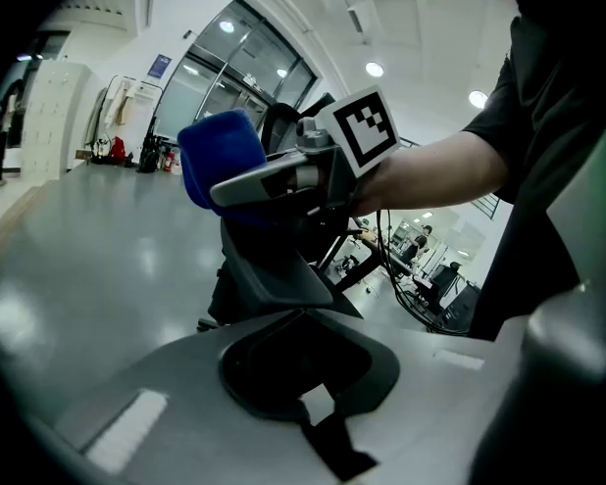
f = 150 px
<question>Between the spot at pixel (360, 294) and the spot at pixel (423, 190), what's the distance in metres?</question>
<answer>2.16 m</answer>
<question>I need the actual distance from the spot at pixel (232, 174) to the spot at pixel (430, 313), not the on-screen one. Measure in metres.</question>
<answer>4.03 m</answer>
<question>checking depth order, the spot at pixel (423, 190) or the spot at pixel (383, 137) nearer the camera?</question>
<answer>the spot at pixel (383, 137)</answer>
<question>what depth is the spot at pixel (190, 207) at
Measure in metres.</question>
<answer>1.77 m</answer>
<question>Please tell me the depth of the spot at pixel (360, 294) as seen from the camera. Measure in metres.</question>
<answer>2.02 m</answer>
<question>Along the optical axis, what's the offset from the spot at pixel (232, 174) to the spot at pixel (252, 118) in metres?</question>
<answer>3.02 m</answer>
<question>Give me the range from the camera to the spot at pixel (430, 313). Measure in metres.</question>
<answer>2.47 m</answer>
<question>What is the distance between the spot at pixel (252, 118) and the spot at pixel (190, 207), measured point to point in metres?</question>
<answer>3.18 m</answer>
